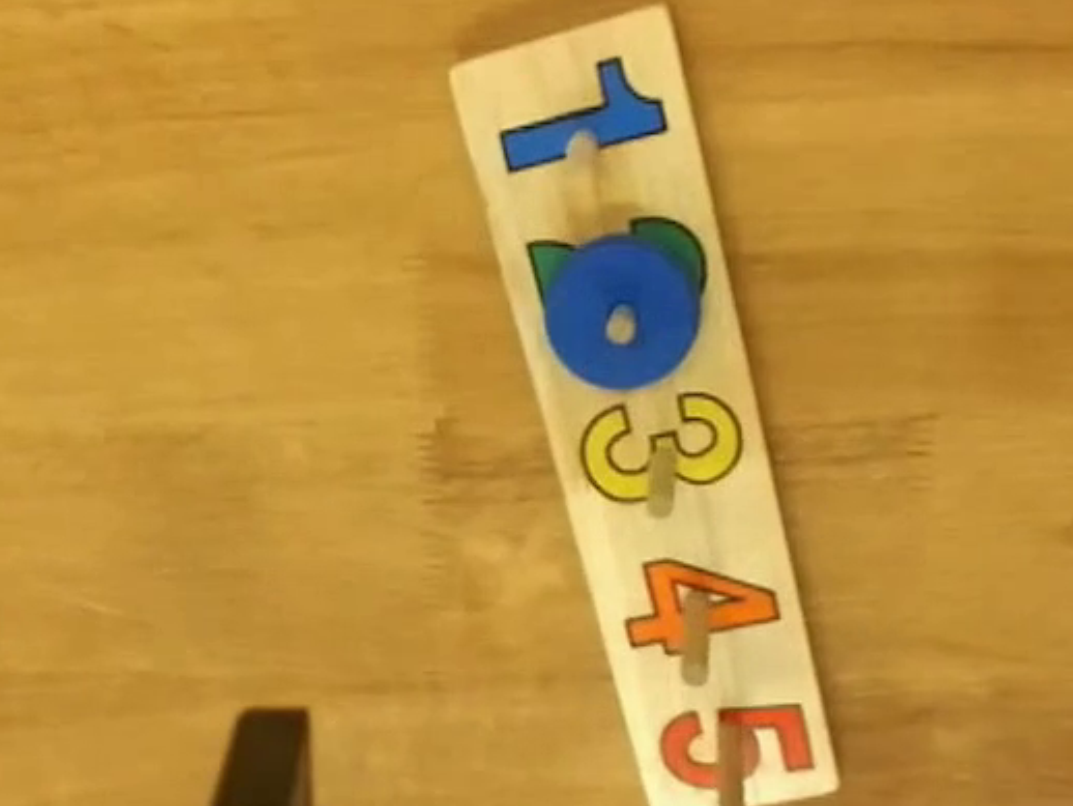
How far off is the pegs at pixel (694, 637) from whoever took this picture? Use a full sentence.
From the viewpoint of this photo, the pegs at pixel (694, 637) is 41.6cm away.
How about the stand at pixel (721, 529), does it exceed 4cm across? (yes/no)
yes
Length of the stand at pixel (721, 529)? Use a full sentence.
From one end to the other, the stand at pixel (721, 529) is roughly 19.7cm.
